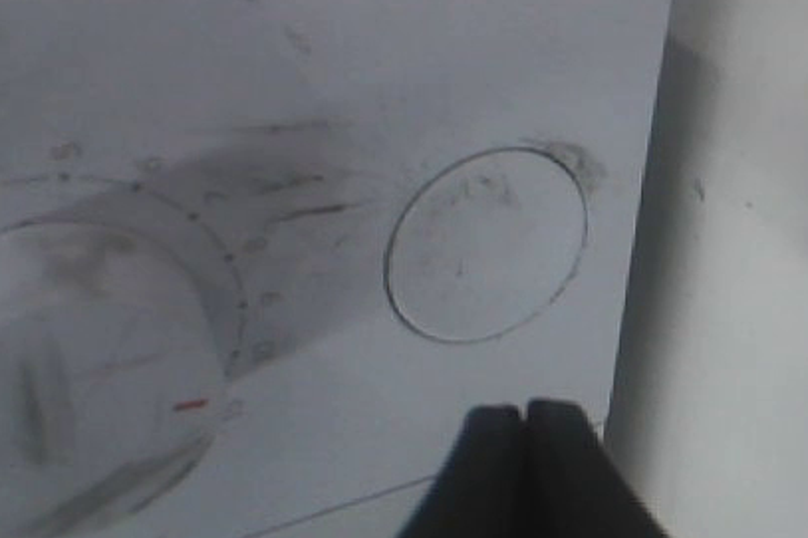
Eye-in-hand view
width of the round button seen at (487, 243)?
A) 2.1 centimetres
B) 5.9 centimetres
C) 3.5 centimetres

C

